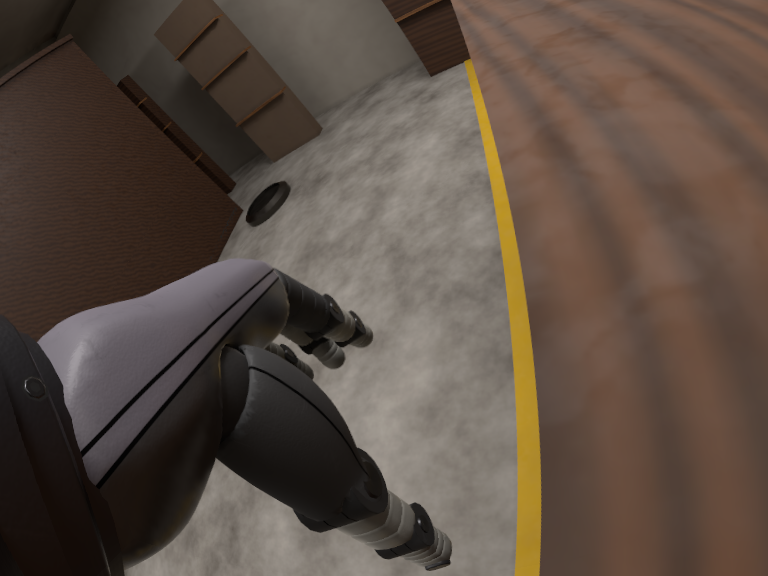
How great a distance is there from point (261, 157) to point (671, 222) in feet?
14.409

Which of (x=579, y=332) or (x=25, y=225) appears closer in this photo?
(x=579, y=332)

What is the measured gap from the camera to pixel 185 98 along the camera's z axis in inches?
136.91

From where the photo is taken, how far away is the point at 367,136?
2.509m

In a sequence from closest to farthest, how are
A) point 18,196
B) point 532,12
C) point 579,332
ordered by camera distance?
1. point 579,332
2. point 532,12
3. point 18,196

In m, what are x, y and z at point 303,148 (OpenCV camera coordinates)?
(-0.739, -1.281, 3.191)

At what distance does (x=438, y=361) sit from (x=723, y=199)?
42.66 inches

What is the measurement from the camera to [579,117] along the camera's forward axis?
0.134 meters

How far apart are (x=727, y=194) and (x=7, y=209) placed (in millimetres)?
2650

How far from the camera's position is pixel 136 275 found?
2091 millimetres

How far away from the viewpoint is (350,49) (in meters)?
3.023

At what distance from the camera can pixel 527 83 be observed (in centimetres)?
17.3

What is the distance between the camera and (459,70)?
7.943ft

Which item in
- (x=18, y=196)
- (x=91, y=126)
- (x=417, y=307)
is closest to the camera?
(x=417, y=307)

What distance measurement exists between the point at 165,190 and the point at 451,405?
8.393ft

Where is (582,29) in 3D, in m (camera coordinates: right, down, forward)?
(0.133, -0.173, 0.181)

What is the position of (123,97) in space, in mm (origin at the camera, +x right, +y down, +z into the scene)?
(-2040, -1492, 2133)

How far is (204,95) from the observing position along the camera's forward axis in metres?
3.457

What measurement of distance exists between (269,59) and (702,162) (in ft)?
13.101

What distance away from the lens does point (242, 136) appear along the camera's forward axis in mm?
3903

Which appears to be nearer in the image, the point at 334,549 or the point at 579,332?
the point at 579,332

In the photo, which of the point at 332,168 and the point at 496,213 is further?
the point at 332,168

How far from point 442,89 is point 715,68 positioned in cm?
260.9
